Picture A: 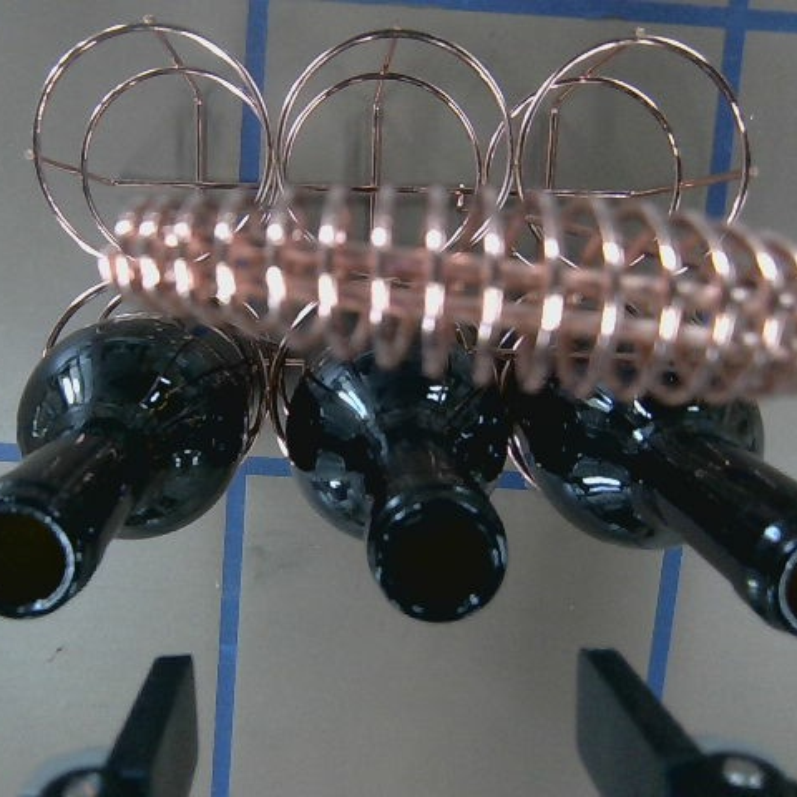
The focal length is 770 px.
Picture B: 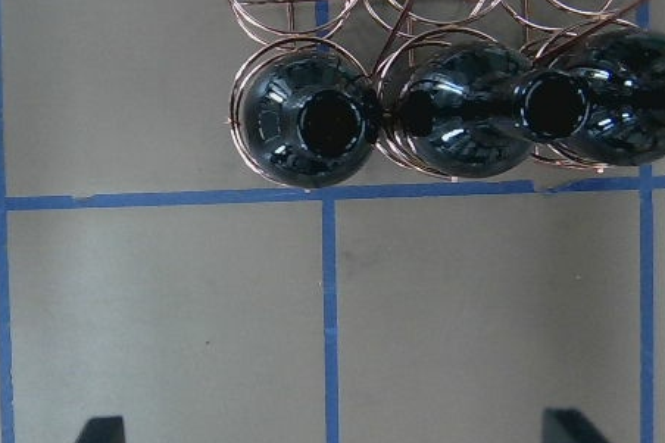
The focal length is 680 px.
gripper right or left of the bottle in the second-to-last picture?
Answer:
right
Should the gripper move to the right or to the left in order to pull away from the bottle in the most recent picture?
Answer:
left
